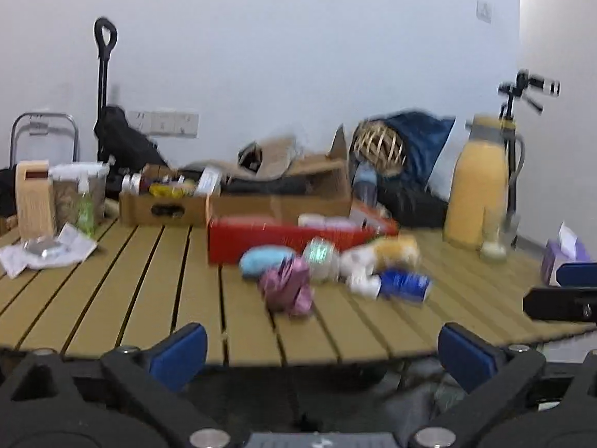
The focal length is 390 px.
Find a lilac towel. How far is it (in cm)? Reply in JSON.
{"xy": [284, 284], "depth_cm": 45.0}
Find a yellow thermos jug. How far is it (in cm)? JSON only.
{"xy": [482, 180], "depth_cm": 82.0}
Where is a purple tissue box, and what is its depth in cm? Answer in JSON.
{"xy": [553, 257], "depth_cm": 63.3}
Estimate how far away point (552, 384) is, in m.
0.081
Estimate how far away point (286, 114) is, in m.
1.356
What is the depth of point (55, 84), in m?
1.071
